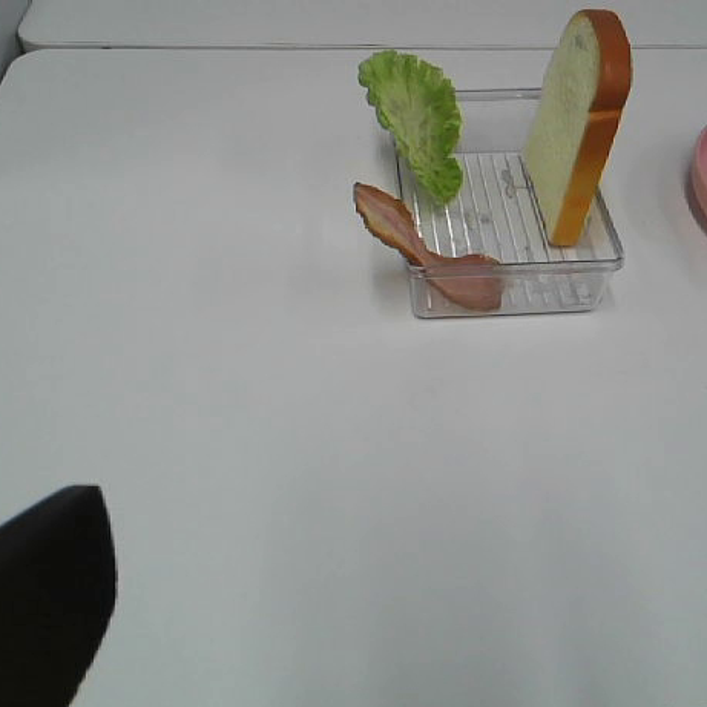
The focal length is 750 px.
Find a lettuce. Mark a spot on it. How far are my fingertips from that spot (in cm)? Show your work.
Where the fingertips would meet: pixel (414, 533), depth ≈ 12.1 cm
Lettuce: pixel (414, 121), depth ≈ 55.5 cm
Ahead = object depth - fingertip depth = 55.5 - 12.1 = 43.4 cm
Right of the fingertips ≈ 0.0 cm
Down from the fingertips ≈ -18.7 cm
Straight-line distance = √(ahead² + right² + down²) = √(43.4² + 0.0² + (-18.7)²) = 47.3 cm
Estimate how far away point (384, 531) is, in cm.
38.9
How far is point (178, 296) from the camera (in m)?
0.489
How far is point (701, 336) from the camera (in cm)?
48.6
